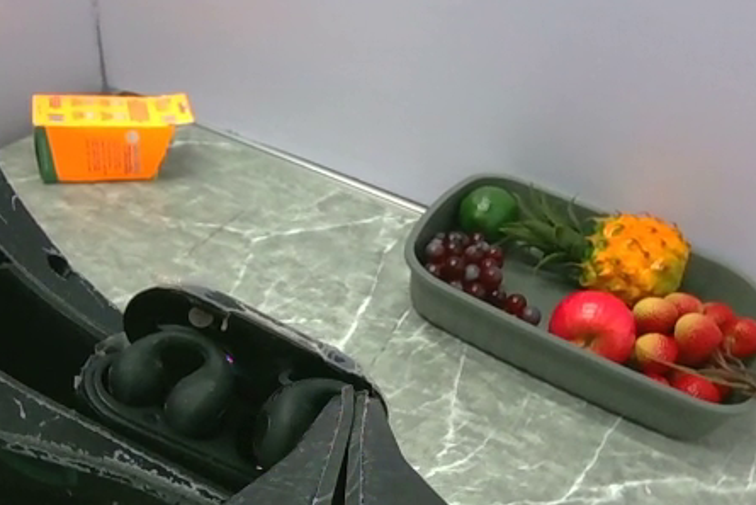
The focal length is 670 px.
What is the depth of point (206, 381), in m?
0.145
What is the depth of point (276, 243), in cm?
71.2
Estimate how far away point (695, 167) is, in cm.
68.2
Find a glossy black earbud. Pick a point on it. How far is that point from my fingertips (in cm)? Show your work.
Where the fingertips would meet: pixel (353, 413), depth ≈ 14.9 cm
Glossy black earbud: pixel (174, 371), depth ≈ 14.8 cm
Forward = object depth - fingertip depth = 14.8 - 14.9 = -0.1 cm
Right of the fingertips ≈ -4.0 cm
Down from the fingertips ≈ -0.9 cm
Distance = √(forward² + right² + down²) = √((-0.1)² + (-4.0)² + (-0.9)²) = 4.1 cm
